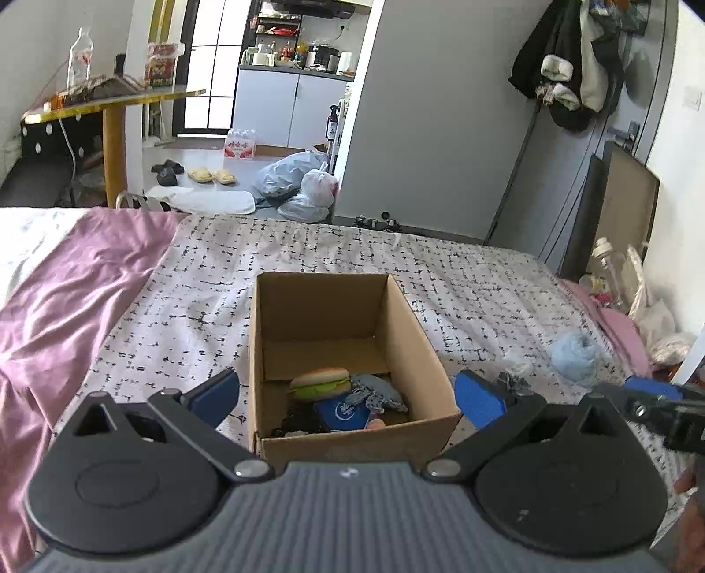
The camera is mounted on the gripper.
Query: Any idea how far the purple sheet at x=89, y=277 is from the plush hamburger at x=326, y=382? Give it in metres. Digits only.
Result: 0.438
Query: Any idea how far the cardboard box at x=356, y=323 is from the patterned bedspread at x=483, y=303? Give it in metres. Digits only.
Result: 0.294
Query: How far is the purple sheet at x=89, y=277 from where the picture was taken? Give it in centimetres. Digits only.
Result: 42.1
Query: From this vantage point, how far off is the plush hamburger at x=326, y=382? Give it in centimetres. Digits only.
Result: 32.1
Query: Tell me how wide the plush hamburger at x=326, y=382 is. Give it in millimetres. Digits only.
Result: 30
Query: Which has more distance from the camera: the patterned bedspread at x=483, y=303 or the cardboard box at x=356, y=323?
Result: patterned bedspread
